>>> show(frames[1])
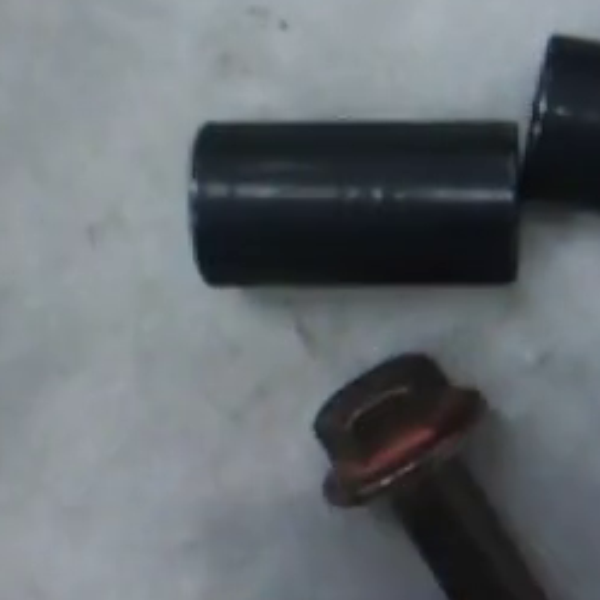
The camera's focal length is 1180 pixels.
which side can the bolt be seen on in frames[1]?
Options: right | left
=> right
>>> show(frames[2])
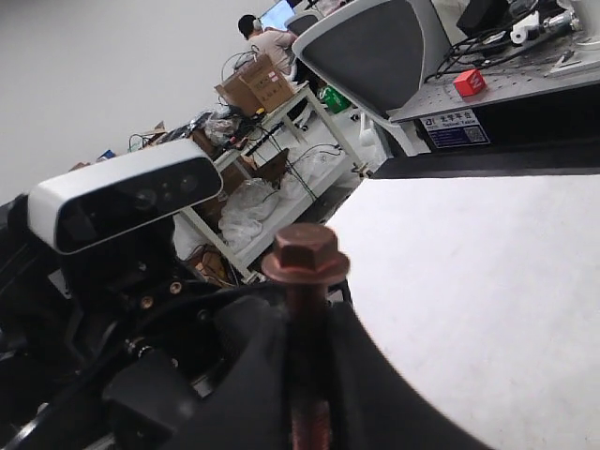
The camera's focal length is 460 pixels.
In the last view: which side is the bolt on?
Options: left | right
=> left
